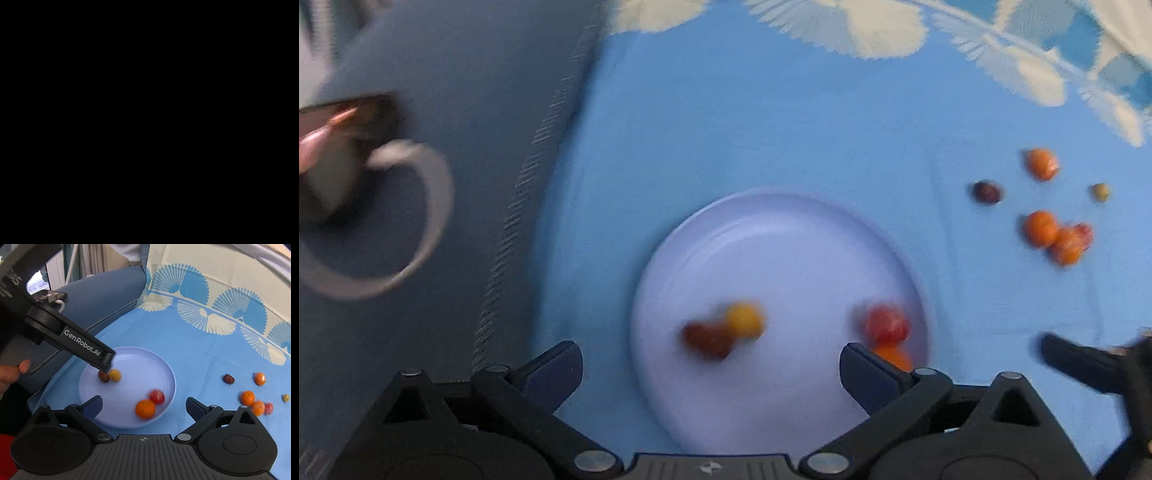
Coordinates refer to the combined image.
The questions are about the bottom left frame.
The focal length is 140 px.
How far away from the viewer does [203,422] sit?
6.9cm

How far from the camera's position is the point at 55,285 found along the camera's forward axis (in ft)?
2.509

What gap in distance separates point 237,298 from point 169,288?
1.024 ft

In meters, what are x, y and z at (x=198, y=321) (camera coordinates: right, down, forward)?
(0.209, -0.173, 0.485)

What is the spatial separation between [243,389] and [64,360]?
47.4 cm

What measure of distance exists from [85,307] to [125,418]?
12.07 inches

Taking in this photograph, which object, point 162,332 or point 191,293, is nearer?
point 162,332

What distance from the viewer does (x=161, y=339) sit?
1.344ft

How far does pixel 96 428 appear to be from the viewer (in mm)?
64

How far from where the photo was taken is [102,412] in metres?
0.245

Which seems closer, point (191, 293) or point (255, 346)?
point (255, 346)

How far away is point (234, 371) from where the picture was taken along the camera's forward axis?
32.5cm

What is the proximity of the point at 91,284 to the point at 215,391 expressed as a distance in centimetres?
47.4

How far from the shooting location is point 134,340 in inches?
15.69

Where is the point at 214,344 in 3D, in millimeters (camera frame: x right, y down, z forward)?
(228, -69, 400)

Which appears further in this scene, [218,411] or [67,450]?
[218,411]

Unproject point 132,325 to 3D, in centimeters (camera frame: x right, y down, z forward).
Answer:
(-4.1, -14.1, 45.5)

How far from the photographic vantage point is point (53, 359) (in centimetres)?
27.8

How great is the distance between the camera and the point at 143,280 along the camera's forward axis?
0.530 metres

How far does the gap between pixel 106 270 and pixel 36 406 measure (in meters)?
1.044

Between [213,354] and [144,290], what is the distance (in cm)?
41.9

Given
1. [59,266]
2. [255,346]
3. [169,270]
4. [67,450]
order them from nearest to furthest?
[67,450], [255,346], [169,270], [59,266]

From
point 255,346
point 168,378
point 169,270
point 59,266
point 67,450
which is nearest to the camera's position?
point 67,450
